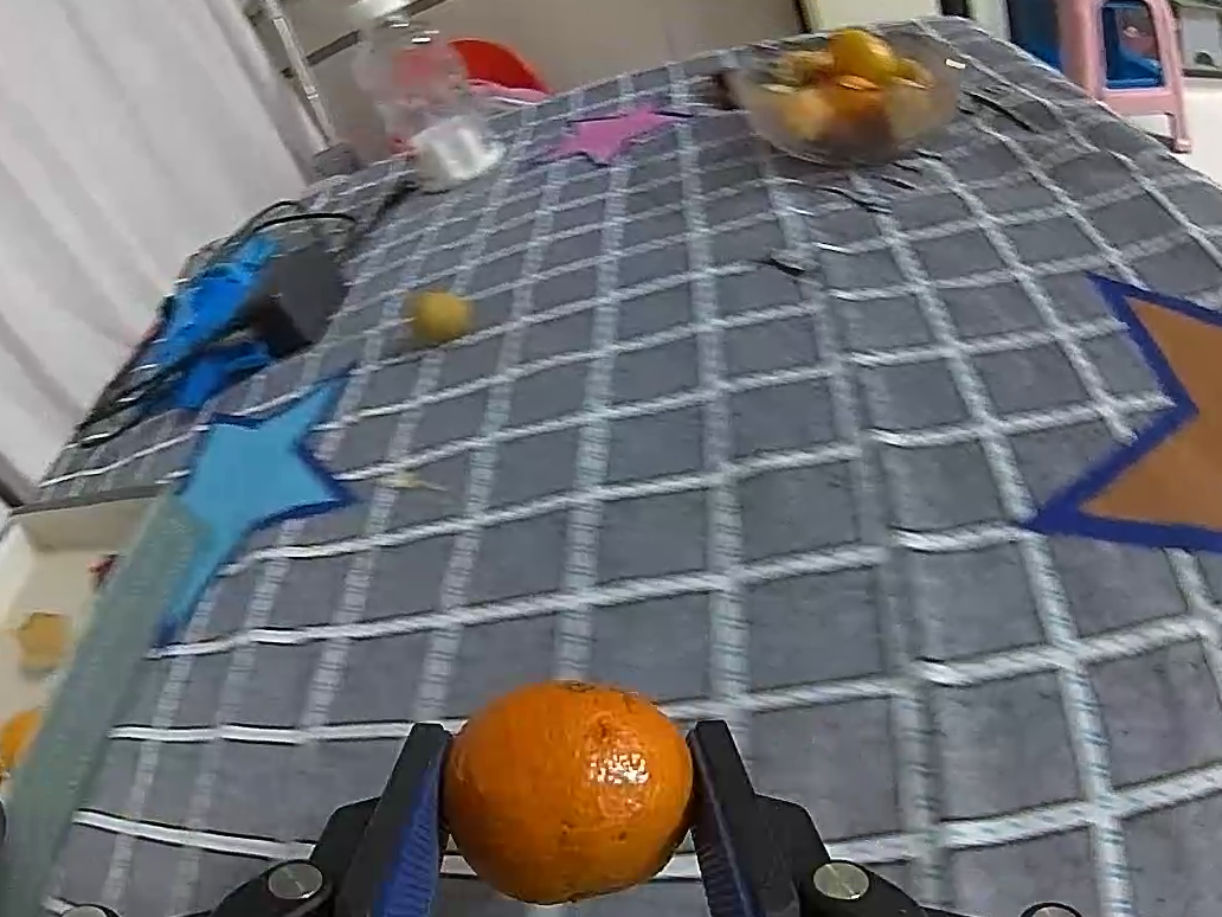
### In a horizontally flipped copy of this photo, is the blue star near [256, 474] to the right or left of the yellow-green fruit near [441, 319]?
right

### To put a marker next to the orange near [565, 783] on the side farthest from the blue star, should it go on the right or left of the orange near [565, 783] in the photo?
right

### Sweeping upward from the bottom border of the picture, would the yellow-green fruit near [441, 319] be reached before the orange near [565, 783]?
no

### Does reaching the yellow-green fruit near [441, 319] with the camera take a longer move than reaching the orange near [565, 783]?
yes

### To touch the yellow-green fruit near [441, 319], would the camera have to travel farther than the orange near [565, 783] is from it?
yes

